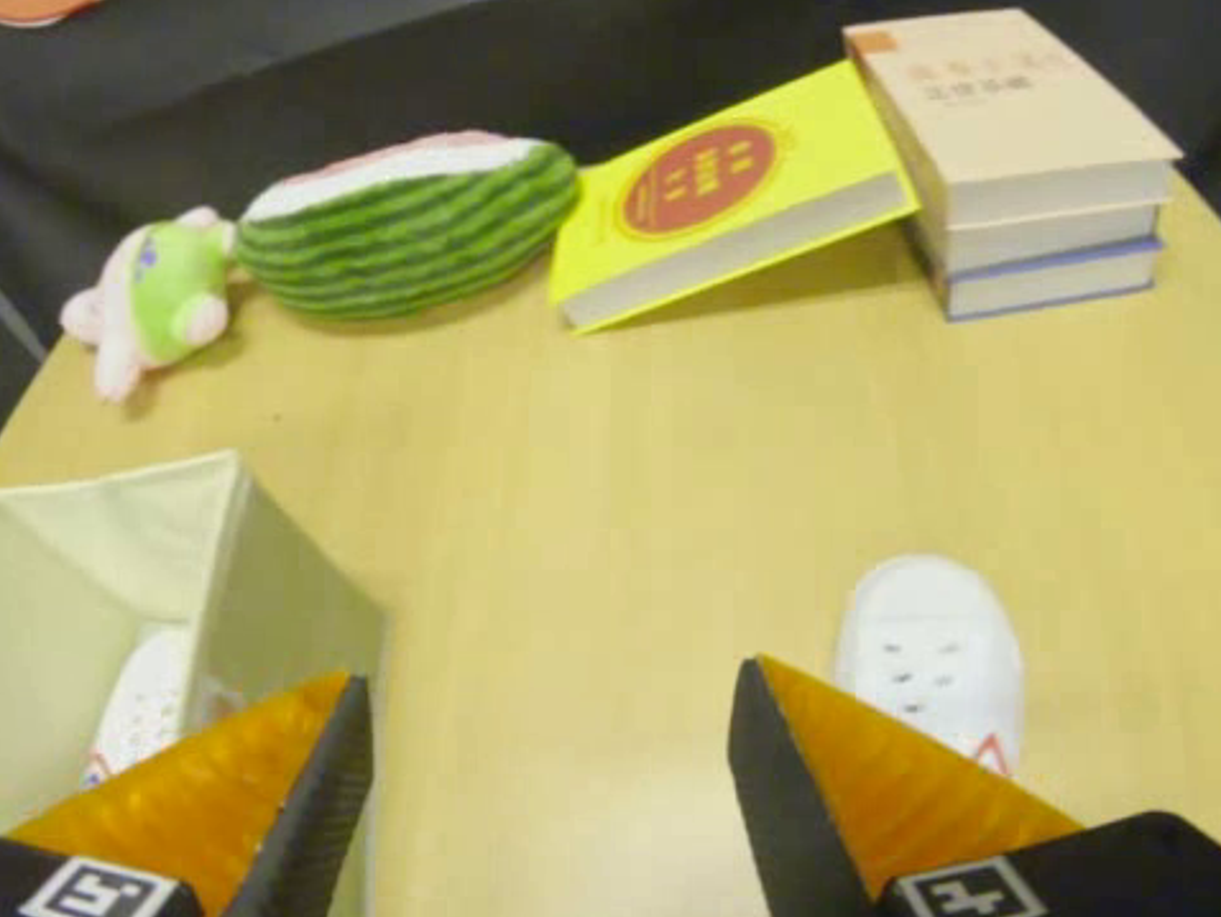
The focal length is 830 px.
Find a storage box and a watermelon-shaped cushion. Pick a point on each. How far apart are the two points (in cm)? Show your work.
Storage box: at (159, 545), depth ≈ 38.7 cm
Watermelon-shaped cushion: at (420, 220), depth ≈ 59.4 cm
Offset in the image plane ≈ 25.2 cm
Depth offset = 59.4 − 38.7 = 20.7 cm
Straight-line distance = √(offset in the image plane² + depth offset²) = √(25.2² + 20.7²) = 32.6 cm
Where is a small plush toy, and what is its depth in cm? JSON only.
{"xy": [149, 315], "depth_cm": 65.5}
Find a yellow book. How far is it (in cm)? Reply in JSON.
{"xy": [772, 174], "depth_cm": 54.3}
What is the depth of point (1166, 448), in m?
0.37
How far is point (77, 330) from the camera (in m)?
0.74
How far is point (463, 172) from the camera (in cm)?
59.9
